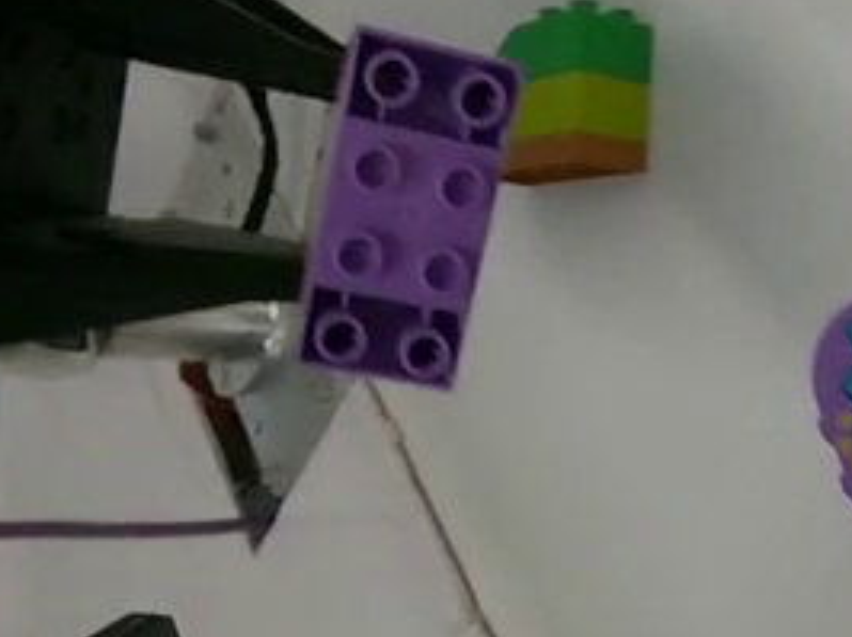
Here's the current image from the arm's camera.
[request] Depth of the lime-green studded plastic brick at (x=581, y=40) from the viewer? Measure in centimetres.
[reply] 39.4 cm.
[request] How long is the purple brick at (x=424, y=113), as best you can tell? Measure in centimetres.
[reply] 6.1 cm.
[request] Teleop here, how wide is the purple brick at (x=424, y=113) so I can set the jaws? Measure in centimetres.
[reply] 3.1 cm.
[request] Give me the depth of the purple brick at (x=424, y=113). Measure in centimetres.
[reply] 22.6 cm.
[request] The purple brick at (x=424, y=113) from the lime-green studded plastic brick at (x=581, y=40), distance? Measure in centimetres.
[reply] 18.5 cm.
